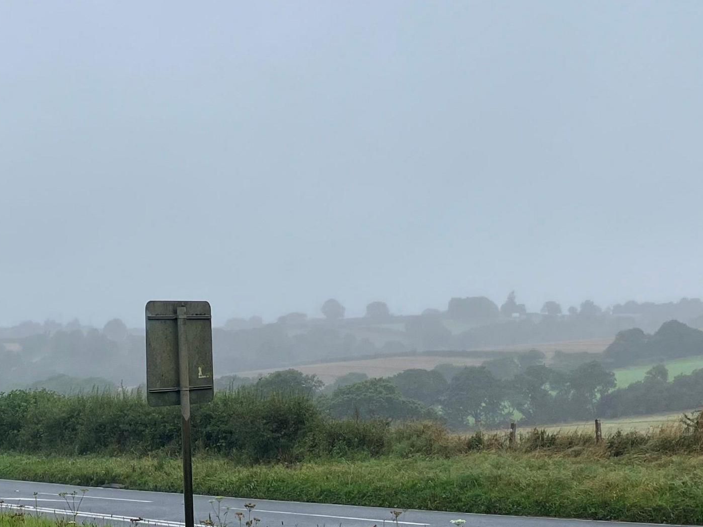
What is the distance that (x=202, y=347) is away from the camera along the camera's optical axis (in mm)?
12367

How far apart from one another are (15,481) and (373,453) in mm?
11324

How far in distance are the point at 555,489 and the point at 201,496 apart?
29.5 ft

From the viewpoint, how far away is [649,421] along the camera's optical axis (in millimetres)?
32553

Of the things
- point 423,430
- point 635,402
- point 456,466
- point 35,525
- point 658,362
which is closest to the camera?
point 35,525

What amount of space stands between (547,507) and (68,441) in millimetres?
25607

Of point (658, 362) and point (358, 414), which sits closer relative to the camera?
point (358, 414)

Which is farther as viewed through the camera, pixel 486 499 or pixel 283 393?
pixel 283 393

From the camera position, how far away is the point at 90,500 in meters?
26.5

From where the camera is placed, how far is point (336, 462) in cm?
3216

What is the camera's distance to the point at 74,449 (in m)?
42.7

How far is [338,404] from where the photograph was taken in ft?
131

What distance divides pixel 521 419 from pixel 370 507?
15864 mm

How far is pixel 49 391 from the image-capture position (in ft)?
160

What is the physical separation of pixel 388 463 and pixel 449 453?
2919 mm

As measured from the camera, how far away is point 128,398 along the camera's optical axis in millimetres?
42384

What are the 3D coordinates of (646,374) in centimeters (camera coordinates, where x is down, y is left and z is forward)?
(483, -1277, 5488)

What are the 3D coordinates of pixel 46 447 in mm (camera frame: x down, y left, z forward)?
(7050, 11646, 44631)

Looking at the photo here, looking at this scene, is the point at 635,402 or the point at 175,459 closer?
the point at 175,459

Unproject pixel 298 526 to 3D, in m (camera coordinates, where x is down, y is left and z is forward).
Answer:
(4.16, 0.87, 19.08)

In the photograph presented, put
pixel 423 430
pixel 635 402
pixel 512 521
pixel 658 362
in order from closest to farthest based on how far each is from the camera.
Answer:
pixel 512 521 < pixel 423 430 < pixel 635 402 < pixel 658 362

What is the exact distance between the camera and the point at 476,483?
24.4 metres

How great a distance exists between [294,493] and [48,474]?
12.8 metres
